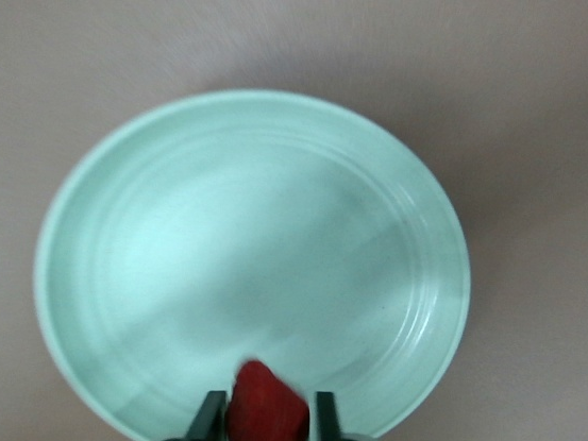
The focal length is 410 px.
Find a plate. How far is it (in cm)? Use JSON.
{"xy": [241, 225], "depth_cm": 19.7}
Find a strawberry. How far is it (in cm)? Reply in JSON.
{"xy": [267, 414], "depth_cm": 14.1}
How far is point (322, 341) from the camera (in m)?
0.223
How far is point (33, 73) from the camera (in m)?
0.171
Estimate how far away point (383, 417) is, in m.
0.224
